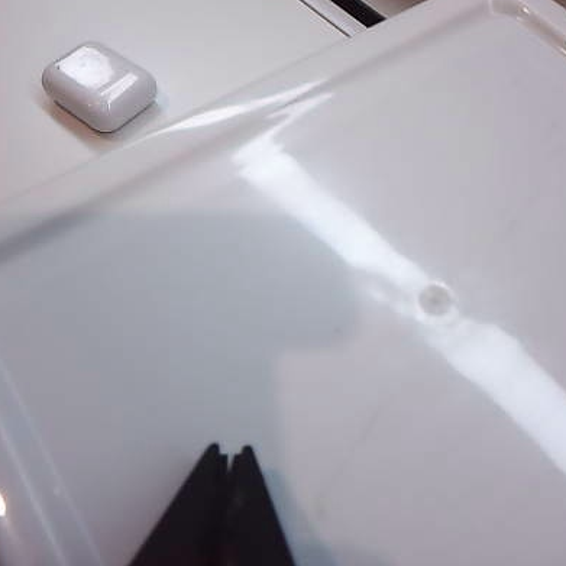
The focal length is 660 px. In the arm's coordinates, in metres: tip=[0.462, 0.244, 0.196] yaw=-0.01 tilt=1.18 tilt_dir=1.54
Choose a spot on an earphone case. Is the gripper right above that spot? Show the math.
Earphone case: at (100, 86)
Spot straight below the gripper: below the picture
Gap right in the picture ≈ -0.089 m
Gap up in the picture ≈ 0.231 m
Picture right, in the arm's axes = (cos(yaw), sin(yaw)) = (cos(-0.01), sin(-0.01)) = (1.000, -0.010)
Picture up, in the arm's axes = (-sin(yaw), cos(yaw)) = (0.010, 1.000)
Move = gap right · picture right + gap up · picture up = -0.089 · (1.000, -0.010) + 0.231 · (0.010, 1.000) = (-0.087, 0.232) m
Target = tip + move = (0.462, 0.244) + (-0.087, 0.232) = (0.375, 0.476) m
Distance to move = √((-0.087)² + 0.232²) = 0.248 m
Lined up (within 0.02 m)? 0.248 ≥ 0.02, so no
